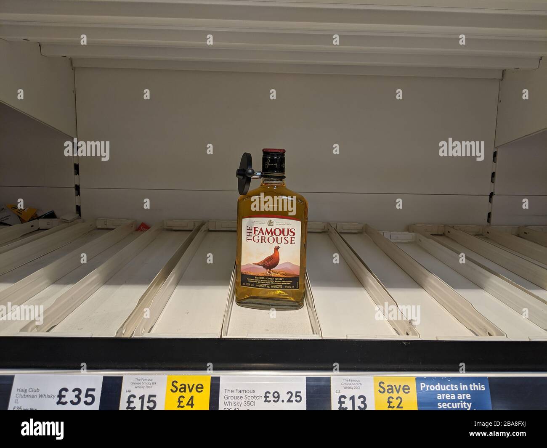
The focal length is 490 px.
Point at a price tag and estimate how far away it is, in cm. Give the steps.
Pixel: (56, 392)
Edges: (12, 393), (100, 389)
Span in pixels = sqrt((100 - 12)^2 + (393 - 389)^2) = 88 px
Actual span: about 9.4 cm
Distance from the camera = focal length * actual span / span in pixels = 490 * 9.4 / 88 = 52.3 cm
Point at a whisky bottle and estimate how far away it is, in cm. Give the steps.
Pixel: (269, 238)
Edges: (267, 148), (273, 307)
Span in pixels = sqrt((273 - 267)^2 + (307 - 148)^2) = 159 px
Actual span: about 20.6 cm
Distance from the camera = focal length * actual span / span in pixels = 490 * 20.6 / 159 = 63.5 cm
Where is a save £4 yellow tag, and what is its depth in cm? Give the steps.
Pixel: (187, 393)
Edges: (165, 395), (210, 391)
Span in pixels = sqrt((210 - 165)^2 + (395 - 391)^2) = 45 px
Actual span: about 4.9 cm
Distance from the camera = focal length * actual span / span in pixels = 490 * 4.9 / 45 = 53.4 cm
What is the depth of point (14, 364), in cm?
52.0
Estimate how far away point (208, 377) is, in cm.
52.8
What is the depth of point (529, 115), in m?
0.897
